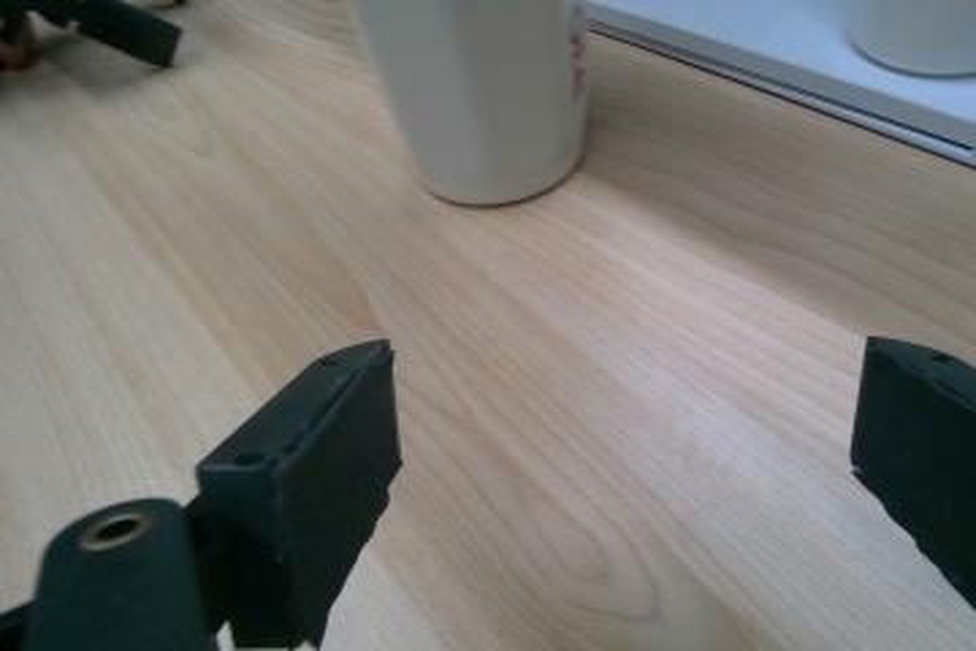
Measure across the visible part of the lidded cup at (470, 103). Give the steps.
Real size ≈ 6.9 cm
Edge pixels: (389, 103), (586, 103)
Apparent size = 586 - 389 = 197 px
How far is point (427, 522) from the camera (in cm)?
14.7
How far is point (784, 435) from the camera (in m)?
0.15
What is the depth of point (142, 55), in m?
0.31
